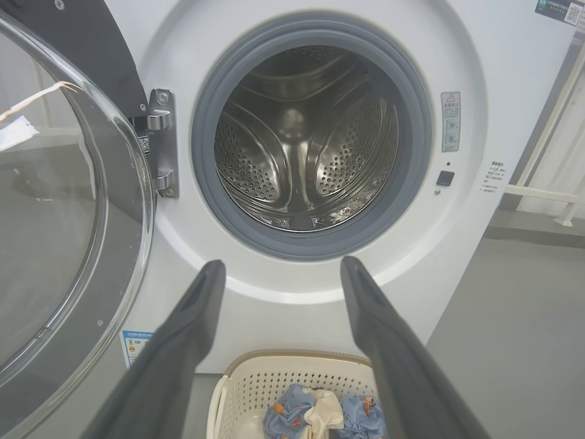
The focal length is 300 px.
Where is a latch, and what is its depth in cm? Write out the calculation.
Position in the image: (154, 125)
Edges: (153, 90), (158, 192)
Apparent size = √((158 - 153)² + (192 - 90)²) = 102 px
Physical size ≈ 11.7 cm
Distance from the camera = focal length · physical size / apparent size = 300 · 11.7 / 102 = 34.4 cm
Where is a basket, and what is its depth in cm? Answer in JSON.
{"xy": [265, 371], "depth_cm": 50.9}
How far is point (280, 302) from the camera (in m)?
0.489
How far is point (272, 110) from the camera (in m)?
0.389
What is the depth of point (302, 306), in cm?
49.9
